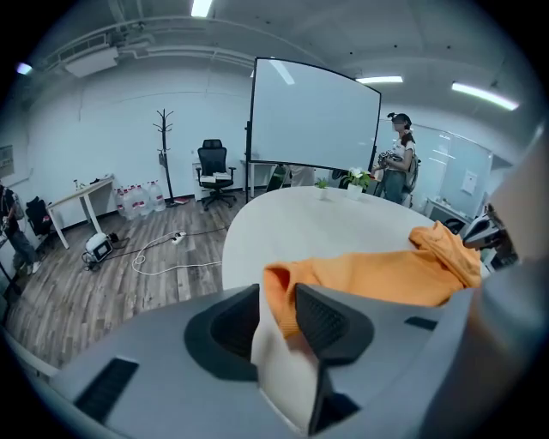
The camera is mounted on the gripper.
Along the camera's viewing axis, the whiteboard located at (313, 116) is eighty-six centimetres out.
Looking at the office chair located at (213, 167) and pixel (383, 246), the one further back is the office chair located at (213, 167).
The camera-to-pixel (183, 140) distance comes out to one hundred eighty centimetres.
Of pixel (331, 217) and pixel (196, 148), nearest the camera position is pixel (331, 217).
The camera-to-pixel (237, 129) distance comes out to two hundred twenty-five centimetres.
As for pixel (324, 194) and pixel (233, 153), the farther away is pixel (233, 153).
